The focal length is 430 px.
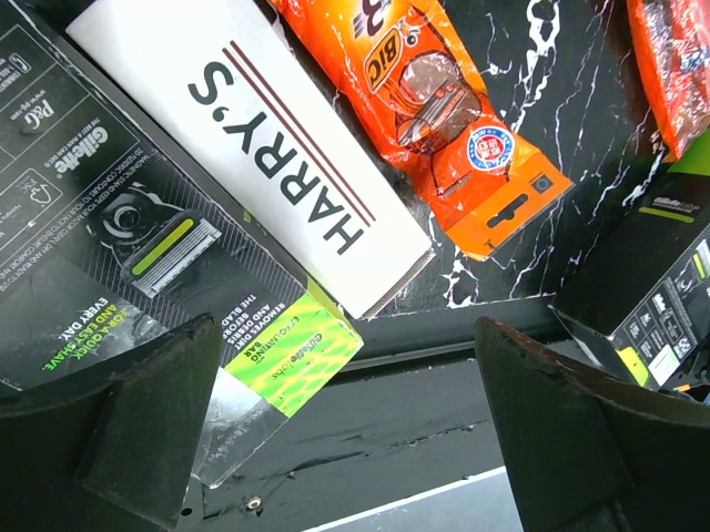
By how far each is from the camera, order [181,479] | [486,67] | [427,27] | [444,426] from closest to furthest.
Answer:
[181,479]
[427,27]
[486,67]
[444,426]

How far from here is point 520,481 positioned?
0.111 metres

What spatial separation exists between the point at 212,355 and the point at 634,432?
4.50 inches

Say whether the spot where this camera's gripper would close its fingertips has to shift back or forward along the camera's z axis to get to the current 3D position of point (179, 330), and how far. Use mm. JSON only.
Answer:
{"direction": "back", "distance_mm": 27}

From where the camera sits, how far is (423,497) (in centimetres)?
34.7

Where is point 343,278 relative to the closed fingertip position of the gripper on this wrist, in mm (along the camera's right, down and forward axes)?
(-5, -15, 60)

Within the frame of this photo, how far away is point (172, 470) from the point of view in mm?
108

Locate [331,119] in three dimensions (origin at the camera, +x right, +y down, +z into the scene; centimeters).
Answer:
(-1.1, -6.3, 18.0)

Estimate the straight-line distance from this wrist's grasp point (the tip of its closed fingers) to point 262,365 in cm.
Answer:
6.0

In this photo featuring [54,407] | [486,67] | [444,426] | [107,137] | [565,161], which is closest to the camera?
[54,407]

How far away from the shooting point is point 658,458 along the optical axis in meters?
0.062

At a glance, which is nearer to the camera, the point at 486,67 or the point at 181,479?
the point at 181,479

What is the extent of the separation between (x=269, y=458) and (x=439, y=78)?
242 millimetres

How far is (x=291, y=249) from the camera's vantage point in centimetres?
19.3

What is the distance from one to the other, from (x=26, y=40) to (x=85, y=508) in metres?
0.123

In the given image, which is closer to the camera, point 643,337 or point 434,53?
point 434,53

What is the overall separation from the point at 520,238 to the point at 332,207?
0.159m

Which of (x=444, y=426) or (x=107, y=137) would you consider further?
(x=444, y=426)

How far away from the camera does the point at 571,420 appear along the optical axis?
8.6 cm

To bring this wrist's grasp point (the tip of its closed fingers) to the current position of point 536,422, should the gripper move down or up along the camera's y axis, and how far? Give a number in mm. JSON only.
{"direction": "down", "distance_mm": 17}

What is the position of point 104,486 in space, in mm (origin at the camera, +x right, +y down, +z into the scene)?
(-46, 40, 79)

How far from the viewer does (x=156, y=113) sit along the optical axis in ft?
0.506

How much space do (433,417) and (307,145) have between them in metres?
0.226

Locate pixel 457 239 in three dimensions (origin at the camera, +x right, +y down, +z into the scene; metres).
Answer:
(0.052, -0.016, 0.225)

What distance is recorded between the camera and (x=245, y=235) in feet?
0.540

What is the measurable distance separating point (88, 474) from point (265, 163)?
12.9 cm

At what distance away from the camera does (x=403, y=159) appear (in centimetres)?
22.6
